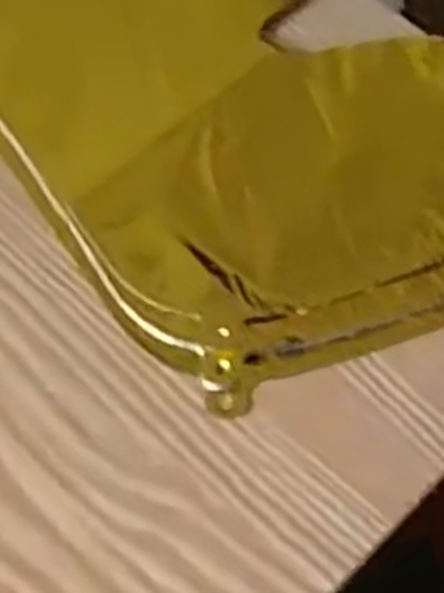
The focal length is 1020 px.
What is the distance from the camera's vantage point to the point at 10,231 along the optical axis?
41.3 centimetres

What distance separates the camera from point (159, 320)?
0.39 m

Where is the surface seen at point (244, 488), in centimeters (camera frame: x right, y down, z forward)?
(0.8, 6.8, 36.4)

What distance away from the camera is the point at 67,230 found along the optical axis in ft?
1.35

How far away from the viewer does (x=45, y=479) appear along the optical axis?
1.196ft

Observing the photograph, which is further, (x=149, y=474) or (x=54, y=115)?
(x=54, y=115)

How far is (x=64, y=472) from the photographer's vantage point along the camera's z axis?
366 millimetres

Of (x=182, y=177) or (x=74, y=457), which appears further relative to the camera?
(x=182, y=177)

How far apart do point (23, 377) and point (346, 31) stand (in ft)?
0.74

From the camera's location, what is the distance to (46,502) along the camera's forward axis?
35.9cm

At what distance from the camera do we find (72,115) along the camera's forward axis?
1.433 feet

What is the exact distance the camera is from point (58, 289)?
40.1cm

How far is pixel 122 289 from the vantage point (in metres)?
0.40

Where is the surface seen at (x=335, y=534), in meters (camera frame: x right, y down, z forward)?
(0.039, 0.082, 0.357)

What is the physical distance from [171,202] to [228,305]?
53mm

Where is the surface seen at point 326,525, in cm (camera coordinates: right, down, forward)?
(3.6, 7.9, 35.9)

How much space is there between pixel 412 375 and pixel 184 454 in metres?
0.09

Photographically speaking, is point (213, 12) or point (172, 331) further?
point (213, 12)

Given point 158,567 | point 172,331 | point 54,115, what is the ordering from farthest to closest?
point 54,115 > point 172,331 > point 158,567

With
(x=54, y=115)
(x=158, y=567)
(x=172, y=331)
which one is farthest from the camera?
(x=54, y=115)

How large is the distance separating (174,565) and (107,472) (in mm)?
41

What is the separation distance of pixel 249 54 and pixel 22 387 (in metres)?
0.19

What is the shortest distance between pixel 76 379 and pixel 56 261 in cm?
5.1
